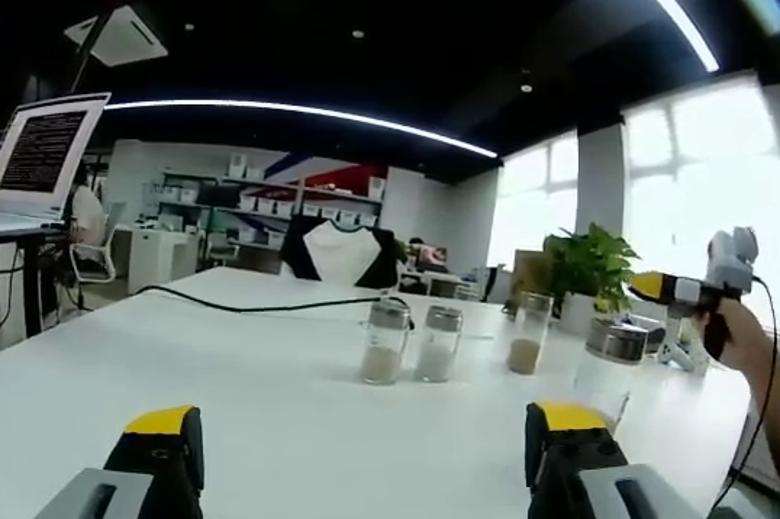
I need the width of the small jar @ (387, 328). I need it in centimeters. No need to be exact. 4 cm
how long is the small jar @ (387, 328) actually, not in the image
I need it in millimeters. 95 mm
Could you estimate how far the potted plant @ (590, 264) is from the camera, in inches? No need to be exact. 31 in
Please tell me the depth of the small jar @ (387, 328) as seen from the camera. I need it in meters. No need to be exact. 0.32 m
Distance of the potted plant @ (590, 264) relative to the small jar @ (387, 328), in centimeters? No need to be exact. 83 cm
